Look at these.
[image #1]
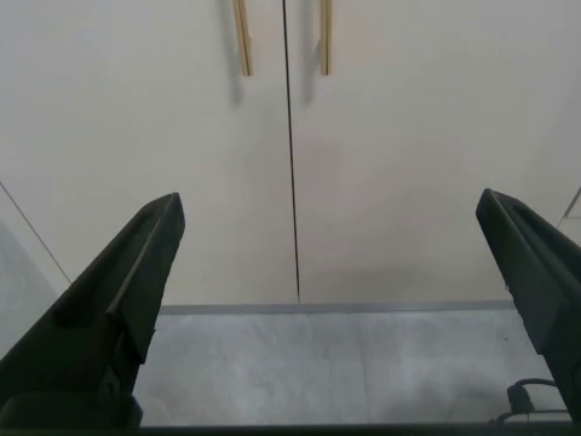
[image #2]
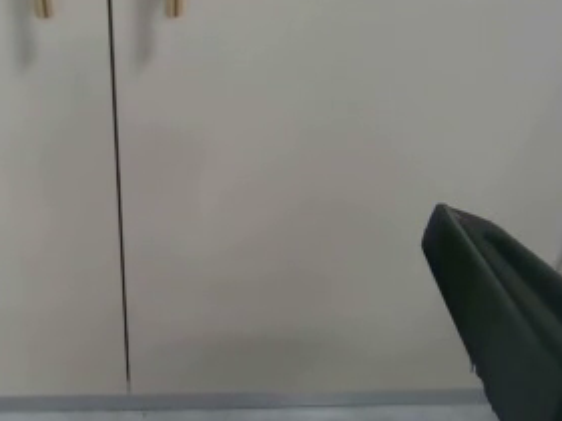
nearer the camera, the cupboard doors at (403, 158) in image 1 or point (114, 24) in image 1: Point (114, 24) in image 1.
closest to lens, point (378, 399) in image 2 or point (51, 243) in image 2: Point (51, 243) in image 2.
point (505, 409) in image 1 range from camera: 68.1 cm.
